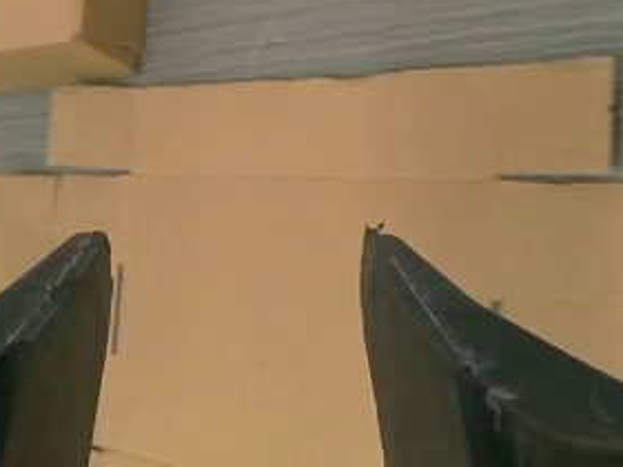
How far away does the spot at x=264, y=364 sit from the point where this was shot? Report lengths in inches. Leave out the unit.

20.3

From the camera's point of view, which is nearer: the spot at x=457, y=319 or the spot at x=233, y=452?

spot at x=457, y=319

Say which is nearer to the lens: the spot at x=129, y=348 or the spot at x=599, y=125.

spot at x=599, y=125

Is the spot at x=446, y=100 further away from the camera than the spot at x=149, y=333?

No.

